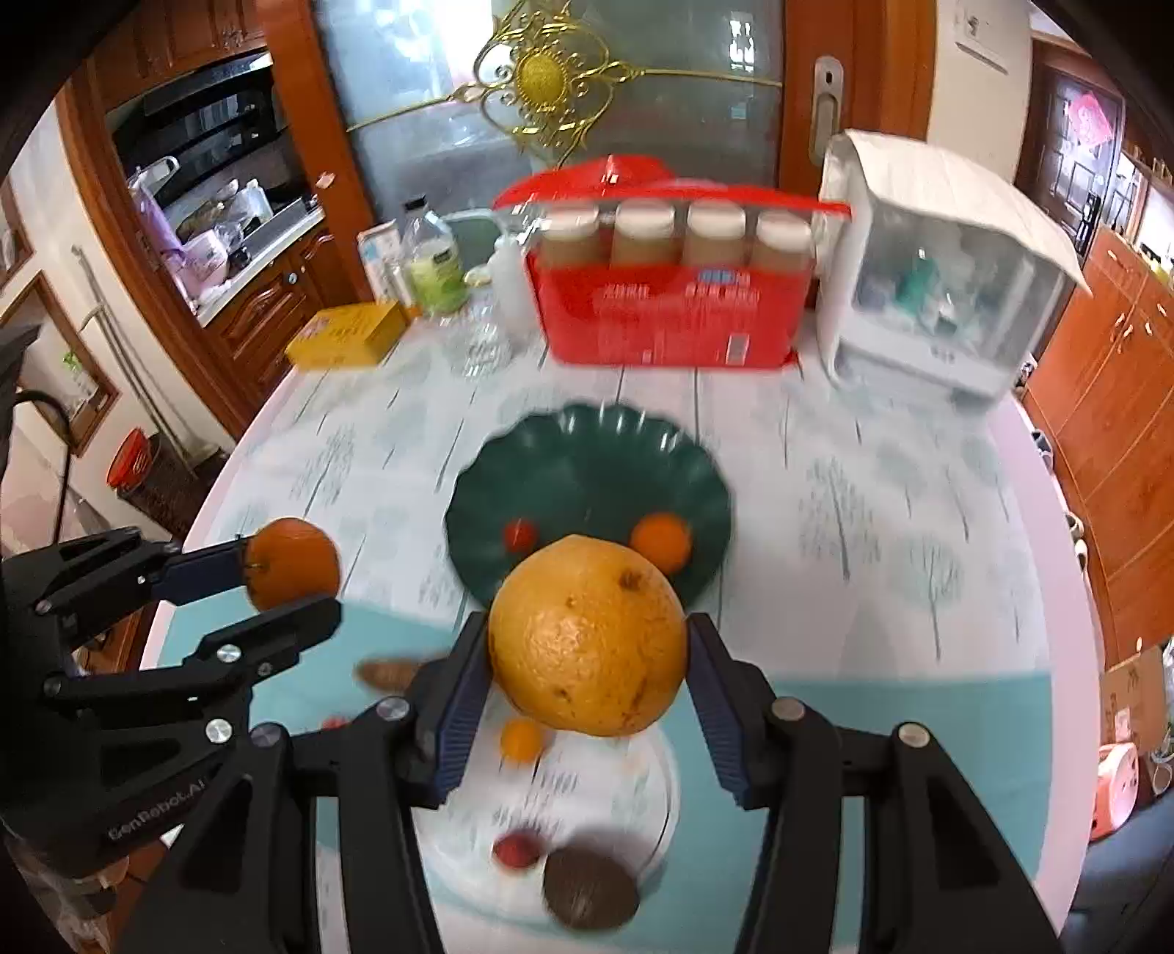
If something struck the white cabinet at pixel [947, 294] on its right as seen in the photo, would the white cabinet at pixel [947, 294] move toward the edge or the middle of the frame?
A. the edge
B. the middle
B.
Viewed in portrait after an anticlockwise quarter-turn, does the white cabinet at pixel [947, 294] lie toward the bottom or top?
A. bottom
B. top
B.
